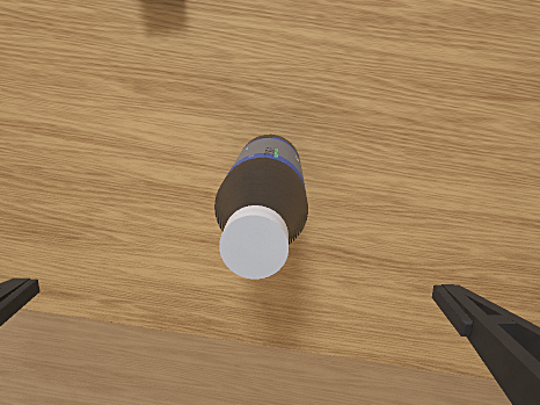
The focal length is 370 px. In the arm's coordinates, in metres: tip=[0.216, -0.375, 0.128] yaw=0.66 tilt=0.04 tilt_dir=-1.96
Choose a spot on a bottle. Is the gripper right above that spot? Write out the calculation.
Bottle: pixel (255, 225)
Where the gripper would land: (251, 218)
Gap right in the picture ≈ 0.001 m
Gap up in the picture ≈ -0.003 m
Picture right, in the arm's axes = (cos(yaw), sin(yaw)) = (cos(0.66), sin(0.66)) = (0.790, 0.613)
Picture up, in the arm's axes = (-sin(yaw), cos(yaw)) = (-0.613, 0.790)
Move = gap right × picture right + gap up × picture up = 0.001 × (0.790, 0.613) + (-0.003) × (-0.613, 0.790) = (0.003, -0.002) m
New position = tip + move = (0.216, -0.375) + (0.003, -0.002) = (0.219, -0.377) m
Length of the move = √(0.003² + (-0.002)²) = 0.004 m
Lined up (within 0.02 m)? 0.004 < 0.02, so yes
